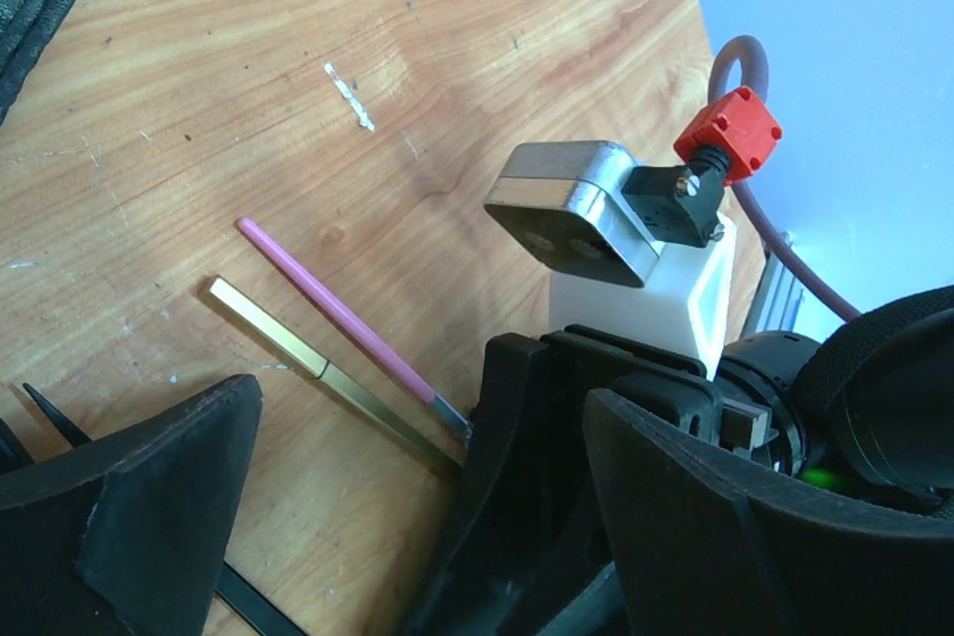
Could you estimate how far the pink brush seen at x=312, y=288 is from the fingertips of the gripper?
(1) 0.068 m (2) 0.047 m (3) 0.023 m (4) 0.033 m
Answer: (2)
